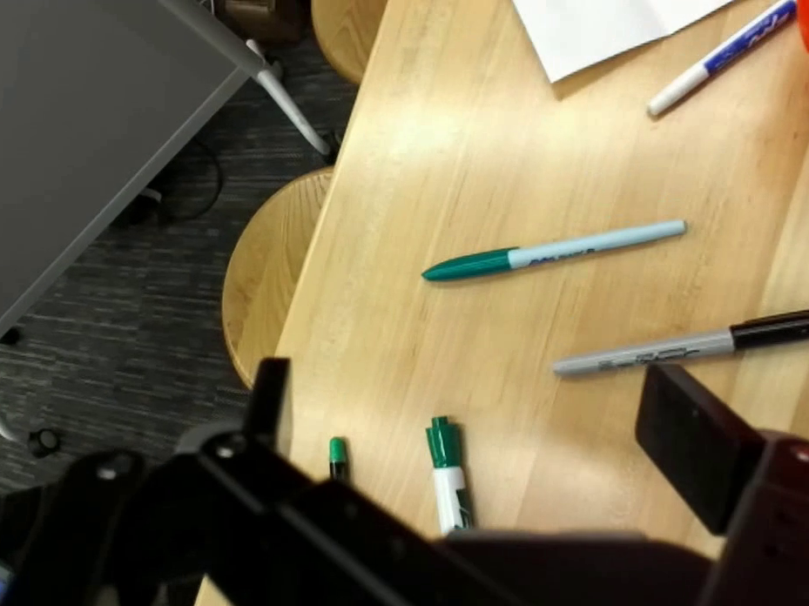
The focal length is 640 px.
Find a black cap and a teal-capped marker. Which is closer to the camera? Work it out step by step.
Black cap: at (789, 329), depth ≈ 29.8 cm
Teal-capped marker: at (551, 251), depth ≈ 35.3 cm
Depths: 29.8 < 35.3
Closer to the camera: black cap
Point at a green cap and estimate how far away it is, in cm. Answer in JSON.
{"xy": [444, 444], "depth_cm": 35.7}
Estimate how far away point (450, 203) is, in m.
0.40
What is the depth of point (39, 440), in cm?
190.7
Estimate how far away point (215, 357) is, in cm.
169.3
